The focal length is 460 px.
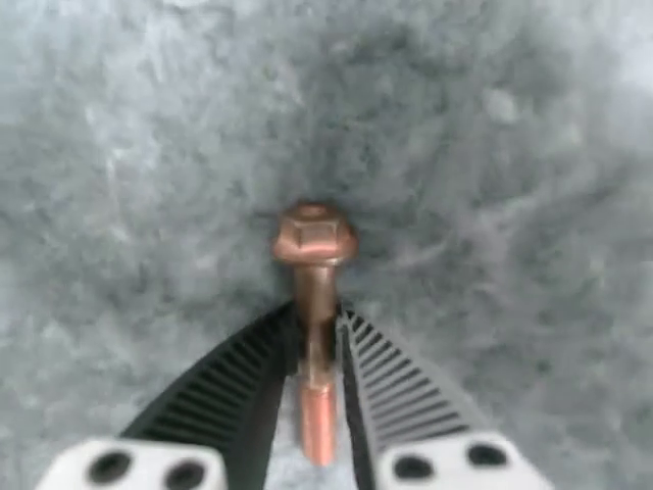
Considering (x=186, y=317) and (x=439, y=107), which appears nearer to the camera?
(x=439, y=107)

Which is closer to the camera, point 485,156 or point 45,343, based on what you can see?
point 485,156

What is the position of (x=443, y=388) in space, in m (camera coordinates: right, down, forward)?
(0.023, 0.028, 0.089)

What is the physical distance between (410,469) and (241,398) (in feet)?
0.115

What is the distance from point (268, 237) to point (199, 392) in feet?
0.125

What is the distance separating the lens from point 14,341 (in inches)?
4.93

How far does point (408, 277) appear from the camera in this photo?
11.1 centimetres

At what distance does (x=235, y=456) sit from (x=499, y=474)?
0.042 m

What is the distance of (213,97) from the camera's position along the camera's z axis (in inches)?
3.97

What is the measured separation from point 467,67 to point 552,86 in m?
0.018

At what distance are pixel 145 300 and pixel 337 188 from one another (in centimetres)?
5.7

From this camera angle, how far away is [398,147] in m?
0.101

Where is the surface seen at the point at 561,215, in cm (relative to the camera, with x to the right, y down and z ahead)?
(5.3, -0.6, 10.3)

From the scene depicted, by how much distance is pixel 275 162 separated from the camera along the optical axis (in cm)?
10.4

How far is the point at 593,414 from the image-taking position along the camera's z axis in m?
0.119

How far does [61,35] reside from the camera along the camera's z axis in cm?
9.9

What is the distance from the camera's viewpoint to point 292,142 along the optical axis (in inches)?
4.04

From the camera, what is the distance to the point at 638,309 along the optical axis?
0.109m

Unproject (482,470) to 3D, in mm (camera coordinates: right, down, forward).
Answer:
(24, 35, 71)

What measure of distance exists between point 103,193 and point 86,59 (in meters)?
0.030
